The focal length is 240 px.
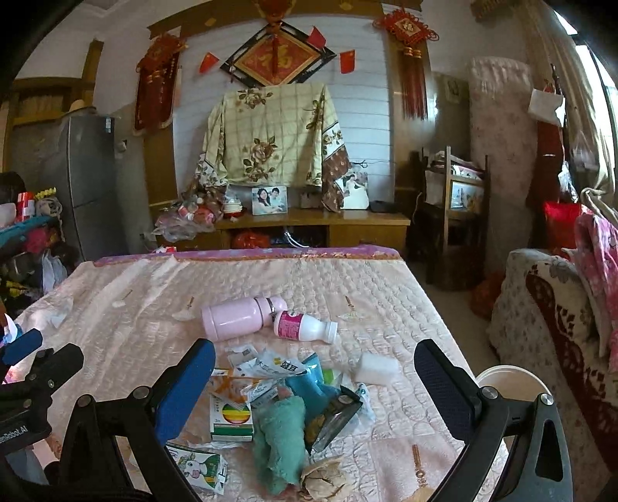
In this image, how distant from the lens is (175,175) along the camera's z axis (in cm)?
163.1

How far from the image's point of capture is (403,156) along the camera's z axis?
156.2 centimetres

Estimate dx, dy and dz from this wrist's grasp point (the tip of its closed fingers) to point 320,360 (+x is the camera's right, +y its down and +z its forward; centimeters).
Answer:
(1.4, 10.7, 25.3)

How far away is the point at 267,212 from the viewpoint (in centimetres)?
163.5

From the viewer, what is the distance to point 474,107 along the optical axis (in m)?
1.089

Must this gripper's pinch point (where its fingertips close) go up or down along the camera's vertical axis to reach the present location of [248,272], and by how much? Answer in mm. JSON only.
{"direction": "up", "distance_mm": 41}

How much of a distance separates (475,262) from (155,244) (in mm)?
2621

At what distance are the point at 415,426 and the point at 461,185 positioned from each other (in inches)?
57.41

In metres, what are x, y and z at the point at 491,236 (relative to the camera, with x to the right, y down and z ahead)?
(1.227, -0.261, 1.268)

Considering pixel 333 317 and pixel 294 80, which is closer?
pixel 333 317

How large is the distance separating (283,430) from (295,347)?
199mm

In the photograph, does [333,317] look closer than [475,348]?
Yes

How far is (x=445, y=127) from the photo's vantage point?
142.3cm

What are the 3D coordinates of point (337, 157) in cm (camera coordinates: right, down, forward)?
(17.4, -77.1, 143.7)

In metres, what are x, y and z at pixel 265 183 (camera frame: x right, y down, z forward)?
(-0.332, -0.655, 1.605)

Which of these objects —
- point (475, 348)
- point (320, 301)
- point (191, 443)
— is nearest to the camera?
point (191, 443)

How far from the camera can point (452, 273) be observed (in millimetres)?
1345

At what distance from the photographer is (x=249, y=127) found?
4.587 feet

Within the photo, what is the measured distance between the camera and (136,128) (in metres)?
1.382

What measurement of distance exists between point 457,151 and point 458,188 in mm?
612

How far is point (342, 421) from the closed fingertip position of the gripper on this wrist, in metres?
0.153

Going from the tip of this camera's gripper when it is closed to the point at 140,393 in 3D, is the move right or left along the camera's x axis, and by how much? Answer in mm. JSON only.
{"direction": "left", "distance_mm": 61}

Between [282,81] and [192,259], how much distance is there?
1.495 m

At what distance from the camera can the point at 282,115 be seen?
1358 millimetres

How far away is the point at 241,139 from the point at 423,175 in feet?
4.383

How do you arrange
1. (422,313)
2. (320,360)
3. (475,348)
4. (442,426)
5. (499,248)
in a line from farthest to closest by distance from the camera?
1. (499,248)
2. (475,348)
3. (422,313)
4. (320,360)
5. (442,426)

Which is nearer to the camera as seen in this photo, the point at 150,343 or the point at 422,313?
the point at 150,343
